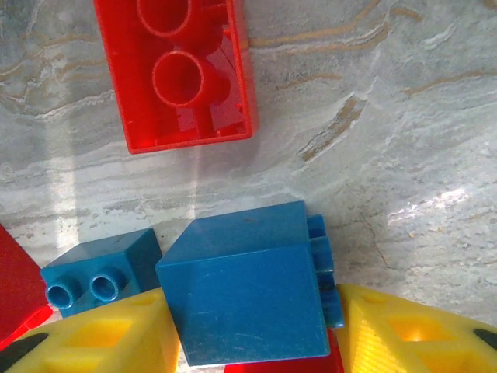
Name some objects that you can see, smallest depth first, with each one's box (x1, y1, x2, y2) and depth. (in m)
red toy block: [94, 0, 259, 154], 0.080 m
red toy block: [0, 225, 53, 350], 0.109 m

